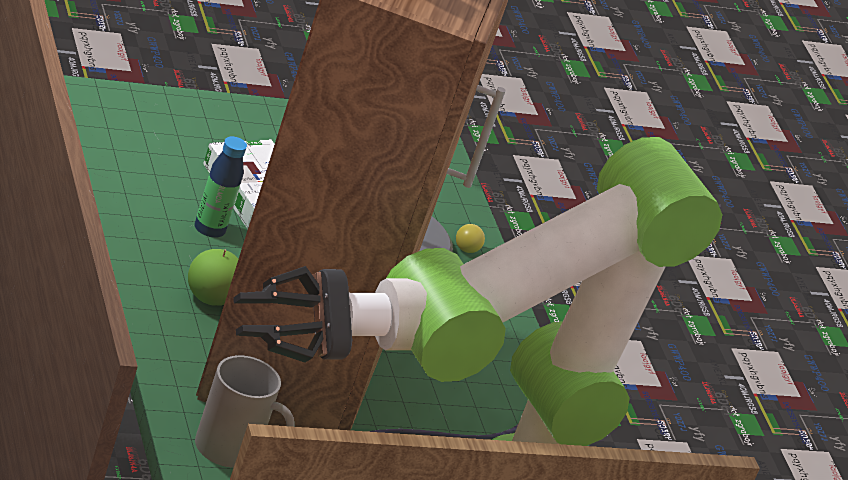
does the spot at pixel 376,125 sit closer to the lens than the ball @ 470,238 does -> yes
does the spot at pixel 166,53 sit closer to the lens than the bottle @ 221,189 does -> no
does the spot at pixel 495,60 sit closer to the lens than the spot at pixel 522,359 does -> no
distance camera the mug @ 237,406
Report lengths in centimetres. Roughly is fine. -> Looks like 363 cm.
If you measured straight from the mug @ 237,406 to the bottle @ 221,189 with a ruler, what would you get? Report lengths in centimetres. Roughly is fine. -> About 47 cm.
Tell which is farther away: the spot at pixel 251,168 or the spot at pixel 633,167. -> It's the spot at pixel 251,168.
How far would I have to move to get from the spot at pixel 166,53 to the ball @ 470,238 in a straight line? Report lengths in centimetres. Roughly is fine. -> Estimated: 171 cm.
what is distance of the spot at pixel 56,114 to the camera
Report lengths in centimetres. Roughly is fine. -> 374 cm, roughly.
